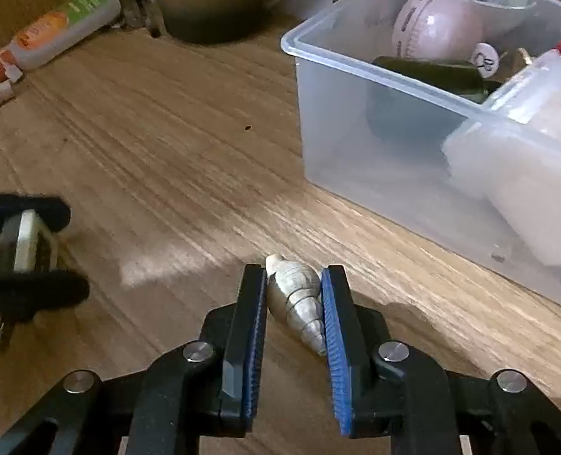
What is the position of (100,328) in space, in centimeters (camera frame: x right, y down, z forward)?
(-7.4, 4.4, 14.5)

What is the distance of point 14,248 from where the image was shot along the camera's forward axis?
0.13 m

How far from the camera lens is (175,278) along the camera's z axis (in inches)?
6.25

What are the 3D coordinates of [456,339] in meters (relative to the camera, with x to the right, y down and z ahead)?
(0.068, 0.046, 0.137)

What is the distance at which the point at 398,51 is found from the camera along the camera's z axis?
0.19m

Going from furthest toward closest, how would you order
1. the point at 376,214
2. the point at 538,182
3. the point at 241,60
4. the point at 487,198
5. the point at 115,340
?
the point at 241,60 → the point at 376,214 → the point at 115,340 → the point at 487,198 → the point at 538,182

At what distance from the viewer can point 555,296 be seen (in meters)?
0.14

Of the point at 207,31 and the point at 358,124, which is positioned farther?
the point at 207,31

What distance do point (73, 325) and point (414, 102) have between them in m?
0.16

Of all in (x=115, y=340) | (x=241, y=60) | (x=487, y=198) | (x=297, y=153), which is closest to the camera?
(x=487, y=198)

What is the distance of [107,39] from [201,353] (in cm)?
30.7

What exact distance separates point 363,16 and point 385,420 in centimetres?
16.5

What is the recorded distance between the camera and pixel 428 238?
161mm

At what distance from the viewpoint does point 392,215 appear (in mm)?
164

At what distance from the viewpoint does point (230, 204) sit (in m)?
0.18

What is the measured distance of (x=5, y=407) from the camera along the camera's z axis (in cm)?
12.2

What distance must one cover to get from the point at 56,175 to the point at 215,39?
15.1cm

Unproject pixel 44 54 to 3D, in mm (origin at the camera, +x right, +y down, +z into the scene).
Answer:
(-205, -141, 262)

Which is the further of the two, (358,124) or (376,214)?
(376,214)

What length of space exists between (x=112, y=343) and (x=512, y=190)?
159mm

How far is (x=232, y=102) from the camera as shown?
0.732 feet

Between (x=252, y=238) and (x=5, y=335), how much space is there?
0.417ft

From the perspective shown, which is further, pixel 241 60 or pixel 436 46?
pixel 241 60
